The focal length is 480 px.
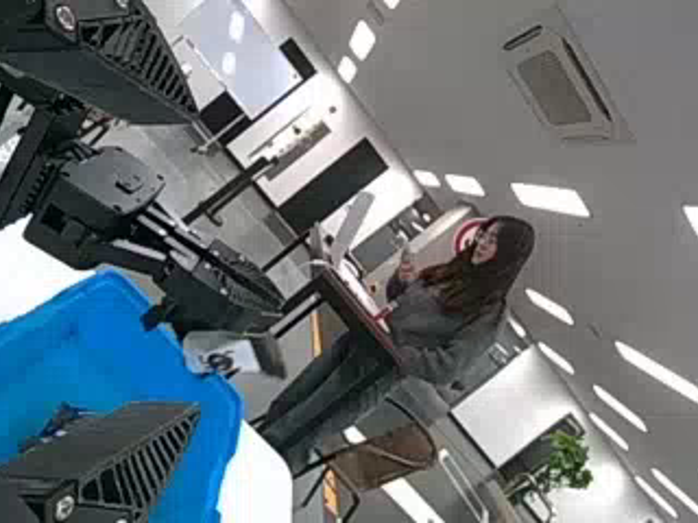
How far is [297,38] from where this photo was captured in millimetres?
6791

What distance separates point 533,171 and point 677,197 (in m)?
1.473

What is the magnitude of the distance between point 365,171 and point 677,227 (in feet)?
15.467

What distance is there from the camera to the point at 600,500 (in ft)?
23.290

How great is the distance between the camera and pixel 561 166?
11.898 feet

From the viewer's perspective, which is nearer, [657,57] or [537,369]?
[657,57]

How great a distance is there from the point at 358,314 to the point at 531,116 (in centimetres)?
286.2

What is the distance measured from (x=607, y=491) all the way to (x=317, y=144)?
6930 mm

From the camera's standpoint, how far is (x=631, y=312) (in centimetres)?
425.8

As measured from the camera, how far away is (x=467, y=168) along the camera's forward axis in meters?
5.373

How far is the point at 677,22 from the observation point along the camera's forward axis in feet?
6.478

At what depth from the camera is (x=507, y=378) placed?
25.033 feet

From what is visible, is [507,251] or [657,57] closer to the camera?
[507,251]

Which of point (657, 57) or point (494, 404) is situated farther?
point (494, 404)

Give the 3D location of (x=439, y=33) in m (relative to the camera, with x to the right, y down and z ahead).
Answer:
(0.749, -1.883, 3.850)

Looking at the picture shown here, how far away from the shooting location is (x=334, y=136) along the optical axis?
22.892 ft

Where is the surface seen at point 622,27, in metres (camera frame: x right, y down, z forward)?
(1.345, -1.154, 2.236)
